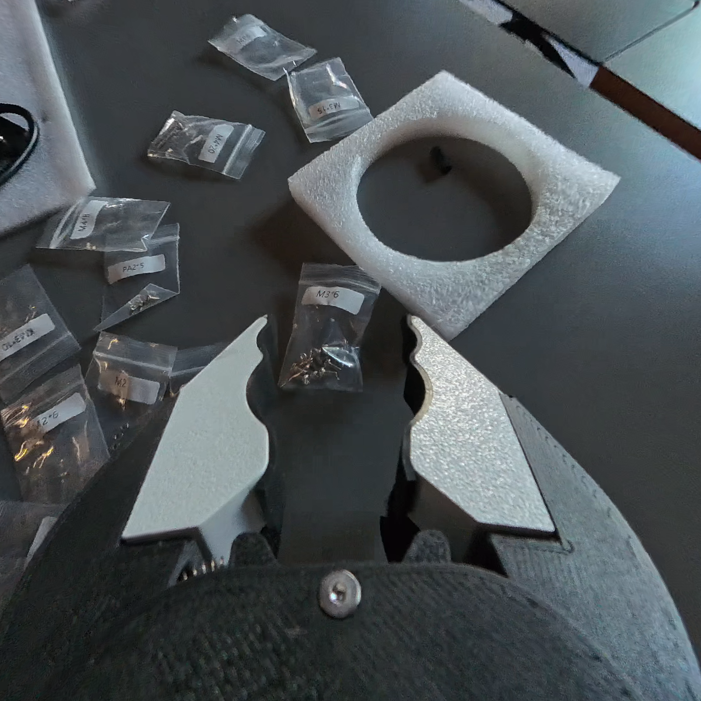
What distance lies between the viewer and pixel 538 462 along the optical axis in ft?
0.245

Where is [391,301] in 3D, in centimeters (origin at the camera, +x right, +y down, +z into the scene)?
(1.9, -2.4, 17.0)

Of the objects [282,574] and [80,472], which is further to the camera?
[80,472]

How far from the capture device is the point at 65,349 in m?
0.167

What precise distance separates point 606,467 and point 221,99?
0.288 m

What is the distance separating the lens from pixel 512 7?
0.790 ft

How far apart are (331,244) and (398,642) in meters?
0.166

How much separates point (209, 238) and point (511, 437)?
0.174m

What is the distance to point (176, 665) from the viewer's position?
0.044 metres

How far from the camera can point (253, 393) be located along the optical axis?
0.095 meters

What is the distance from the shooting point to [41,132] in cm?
21.4

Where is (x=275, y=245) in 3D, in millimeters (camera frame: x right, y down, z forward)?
(-40, -56, 184)

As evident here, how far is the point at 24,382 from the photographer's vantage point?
16.2 centimetres

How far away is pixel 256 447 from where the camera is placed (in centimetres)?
7.7

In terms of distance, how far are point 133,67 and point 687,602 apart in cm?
40.3

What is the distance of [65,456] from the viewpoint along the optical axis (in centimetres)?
14.9

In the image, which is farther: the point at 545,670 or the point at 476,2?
the point at 476,2

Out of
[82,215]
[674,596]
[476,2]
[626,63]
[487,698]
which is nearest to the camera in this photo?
[487,698]

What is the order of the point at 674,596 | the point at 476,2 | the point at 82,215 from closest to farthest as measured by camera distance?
the point at 674,596, the point at 82,215, the point at 476,2

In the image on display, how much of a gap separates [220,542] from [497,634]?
0.155 ft

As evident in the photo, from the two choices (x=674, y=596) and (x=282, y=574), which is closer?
(x=282, y=574)

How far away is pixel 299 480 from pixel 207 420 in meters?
0.072

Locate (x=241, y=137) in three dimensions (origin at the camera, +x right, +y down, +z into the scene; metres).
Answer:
(-0.066, -0.127, 0.208)
